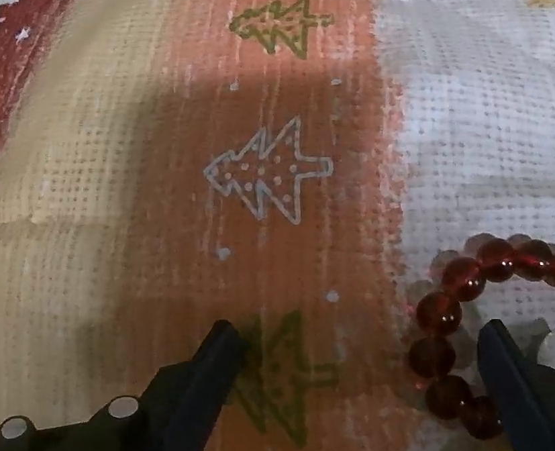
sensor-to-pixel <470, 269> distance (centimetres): 11.4
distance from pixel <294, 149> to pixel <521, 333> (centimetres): 9.7
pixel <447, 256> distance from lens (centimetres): 12.0
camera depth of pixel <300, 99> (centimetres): 14.7
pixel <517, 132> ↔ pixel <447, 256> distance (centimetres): 5.9
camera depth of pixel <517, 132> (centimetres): 13.2
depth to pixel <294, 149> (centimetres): 14.0
